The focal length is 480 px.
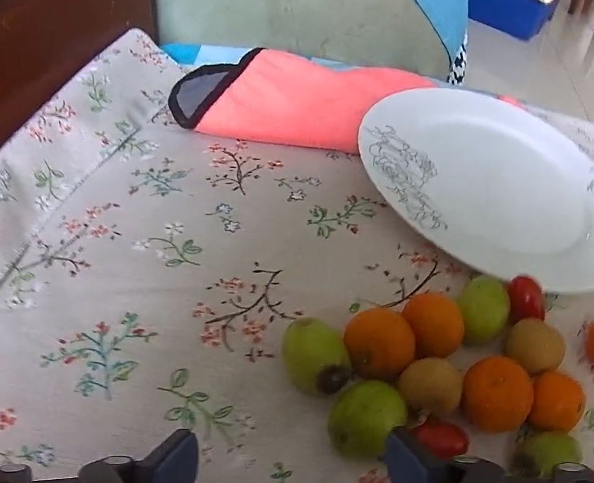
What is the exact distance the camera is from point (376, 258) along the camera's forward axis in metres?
0.26

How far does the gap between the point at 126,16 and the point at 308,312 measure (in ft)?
1.14

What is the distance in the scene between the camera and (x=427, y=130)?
1.112ft

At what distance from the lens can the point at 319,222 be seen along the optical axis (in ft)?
0.91

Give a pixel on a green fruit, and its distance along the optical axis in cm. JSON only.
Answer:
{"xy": [367, 419], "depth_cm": 17.1}

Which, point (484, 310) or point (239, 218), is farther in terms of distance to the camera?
point (239, 218)

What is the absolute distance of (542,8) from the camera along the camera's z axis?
143.9 cm

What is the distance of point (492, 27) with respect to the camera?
161.0 centimetres

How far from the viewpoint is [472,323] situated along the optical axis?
21.4 cm

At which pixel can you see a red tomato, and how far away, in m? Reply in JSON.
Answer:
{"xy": [443, 436], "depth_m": 0.175}

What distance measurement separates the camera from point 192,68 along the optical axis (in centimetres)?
43.3

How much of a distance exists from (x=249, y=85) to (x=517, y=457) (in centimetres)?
28.5

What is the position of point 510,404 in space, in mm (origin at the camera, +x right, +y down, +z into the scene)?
(90, 65, 179)

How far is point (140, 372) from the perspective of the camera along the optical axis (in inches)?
7.98

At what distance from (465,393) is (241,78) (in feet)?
0.84

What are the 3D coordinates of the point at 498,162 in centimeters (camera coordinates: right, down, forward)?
(14.7, -6.3, 33.1)

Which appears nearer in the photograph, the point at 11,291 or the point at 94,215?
the point at 11,291

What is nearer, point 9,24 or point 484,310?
point 484,310

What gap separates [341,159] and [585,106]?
4.290 feet
